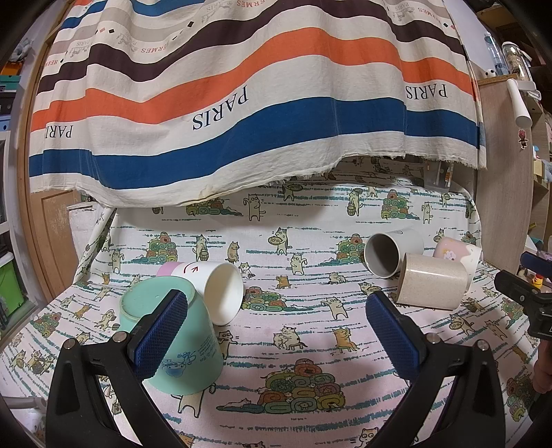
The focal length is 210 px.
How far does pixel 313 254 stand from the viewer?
0.409 meters

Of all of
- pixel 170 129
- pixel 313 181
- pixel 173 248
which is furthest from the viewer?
pixel 313 181

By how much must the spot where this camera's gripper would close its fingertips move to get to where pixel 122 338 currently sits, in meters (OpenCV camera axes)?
(-0.062, 0.009, -0.069)

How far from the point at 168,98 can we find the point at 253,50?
183 mm

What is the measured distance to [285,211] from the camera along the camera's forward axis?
39.8 cm

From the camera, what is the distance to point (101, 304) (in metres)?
0.247

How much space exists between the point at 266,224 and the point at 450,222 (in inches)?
18.30

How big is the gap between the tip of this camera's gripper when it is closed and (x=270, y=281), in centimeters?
22.6

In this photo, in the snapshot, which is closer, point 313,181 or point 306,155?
point 306,155

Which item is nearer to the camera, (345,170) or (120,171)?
(120,171)

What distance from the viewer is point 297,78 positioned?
24.9 cm

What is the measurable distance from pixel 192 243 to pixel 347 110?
39.0cm

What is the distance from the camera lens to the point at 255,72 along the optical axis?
0.266 metres

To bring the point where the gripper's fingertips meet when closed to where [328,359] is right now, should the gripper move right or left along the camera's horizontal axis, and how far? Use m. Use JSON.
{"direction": "right", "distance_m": 0.056}

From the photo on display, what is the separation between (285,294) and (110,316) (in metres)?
0.275

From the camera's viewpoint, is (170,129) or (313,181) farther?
(313,181)

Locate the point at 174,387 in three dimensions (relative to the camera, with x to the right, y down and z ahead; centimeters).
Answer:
(-8.7, 13.6, 13.1)

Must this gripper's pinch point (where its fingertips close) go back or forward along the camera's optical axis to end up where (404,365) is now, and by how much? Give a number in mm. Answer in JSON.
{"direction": "back", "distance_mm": 71}

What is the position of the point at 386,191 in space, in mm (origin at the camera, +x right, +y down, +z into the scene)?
(232, -82, 394)

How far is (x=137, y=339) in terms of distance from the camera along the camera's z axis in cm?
6.3

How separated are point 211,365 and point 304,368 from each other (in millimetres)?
89

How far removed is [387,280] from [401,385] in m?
0.221

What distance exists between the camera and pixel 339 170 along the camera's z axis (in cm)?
51.6

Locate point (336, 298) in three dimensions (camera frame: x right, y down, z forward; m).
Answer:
(0.091, 0.102, 0.296)

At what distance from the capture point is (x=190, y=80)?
301mm

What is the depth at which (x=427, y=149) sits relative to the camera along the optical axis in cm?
37.6

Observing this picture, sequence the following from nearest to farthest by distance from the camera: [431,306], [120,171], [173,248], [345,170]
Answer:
[431,306] < [120,171] < [173,248] < [345,170]
